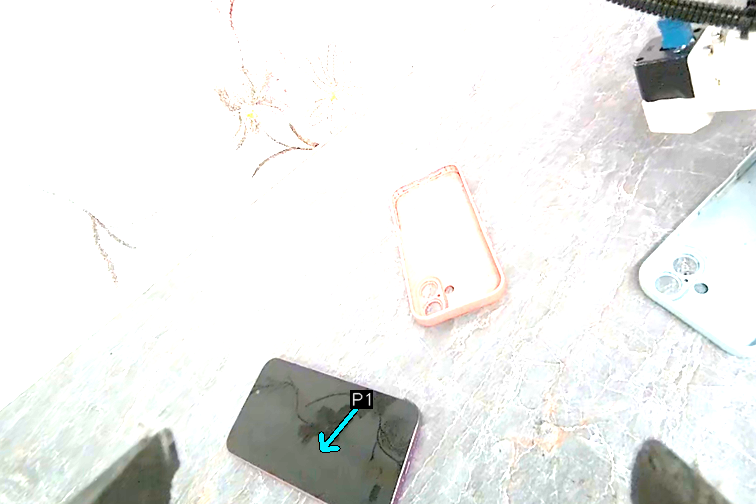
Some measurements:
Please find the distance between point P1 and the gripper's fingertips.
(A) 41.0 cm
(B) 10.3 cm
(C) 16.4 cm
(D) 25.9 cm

D

